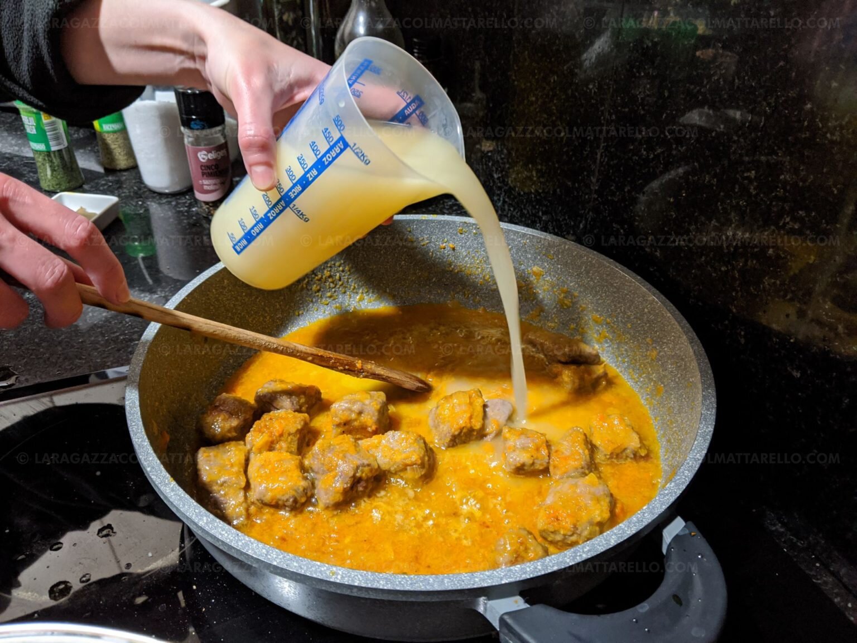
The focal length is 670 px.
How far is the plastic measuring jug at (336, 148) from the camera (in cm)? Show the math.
Endpoints: (428, 71), (253, 287)
Actual size ~ 16.4 cm
Size in the image = sqrt((428 - 253)**2 + (287 - 71)**2) = 278 px
Depth = focal length * actual size / size in the image = 670 * 16.4 / 278 = 39.5 cm
